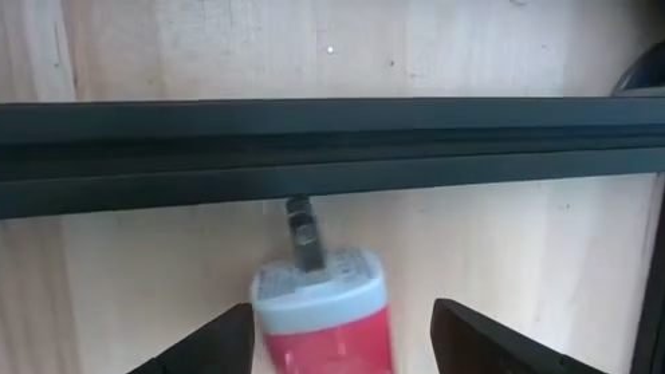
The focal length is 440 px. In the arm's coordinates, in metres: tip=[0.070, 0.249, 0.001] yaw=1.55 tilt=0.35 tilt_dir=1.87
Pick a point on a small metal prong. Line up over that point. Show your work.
Small metal prong: pixel (306, 237)
Going straight down, the gripper lands at: (348, 321)
Error right in the image ≈ -0.011 m
Error up in the image ≈ 0.023 m
Image right, in the arm's axes = (cos(yaw), sin(yaw)) = (cos(1.55), sin(1.55)) = (0.021, 1.000)
Image up, in the arm's axes = (-sin(yaw), cos(yaw)) = (-1.000, 0.021)
Move = error right × image right + error up × image up = -0.011 × (0.021, 1.000) + 0.023 × (-1.000, 0.021) = (-0.023, -0.011) m
Target = tip + move = (0.070, 0.249) + (-0.023, -0.011) = (0.047, 0.238) m
Length of the move = √((-0.023)² + (-0.011)²) = 0.025 m
Lined up before moving (within 0.02 m)? 0.025 ≥ 0.02, so no
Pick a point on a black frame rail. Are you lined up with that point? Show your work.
Black frame rail: pixel (306, 141)
Going straight down, the gripper lands at: (348, 321)
Error right in the image ≈ -0.011 m
Error up in the image ≈ 0.045 m
Image right, in the arm's axes = (cos(yaw), sin(yaw)) = (cos(1.55), sin(1.55)) = (0.021, 1.000)
Image up, in the arm's axes = (-sin(yaw), cos(yaw)) = (-1.000, 0.021)
Move = error right × image right + error up × image up = -0.011 × (0.021, 1.000) + 0.045 × (-1.000, 0.021) = (-0.045, -0.010) m
Target = tip + move = (0.070, 0.249) + (-0.045, -0.010) = (0.025, 0.239) m
Length of the move = √((-0.045)² + (-0.010)²) = 0.046 m
Lined up (within 0.02 m)? 0.046 ≥ 0.02, so no
